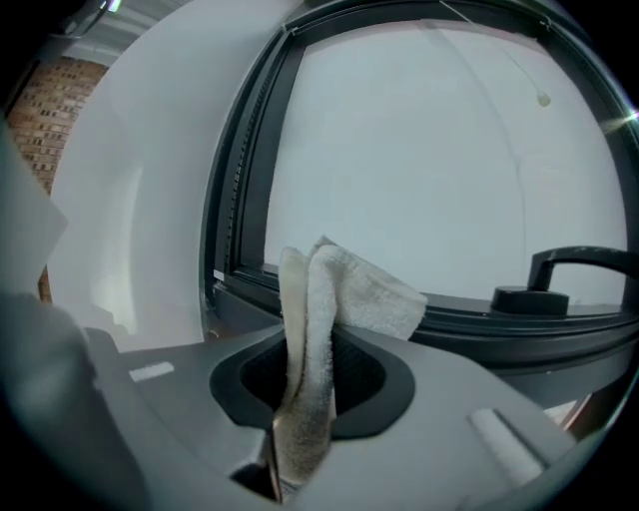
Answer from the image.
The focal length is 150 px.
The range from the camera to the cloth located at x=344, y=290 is 0.100 metres.
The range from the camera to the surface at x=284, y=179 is 0.256 metres.
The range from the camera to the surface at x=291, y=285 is 0.095 metres.
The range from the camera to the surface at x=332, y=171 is 0.211 metres.
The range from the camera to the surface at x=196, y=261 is 0.232 metres.
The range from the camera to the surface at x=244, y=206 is 0.230 metres.
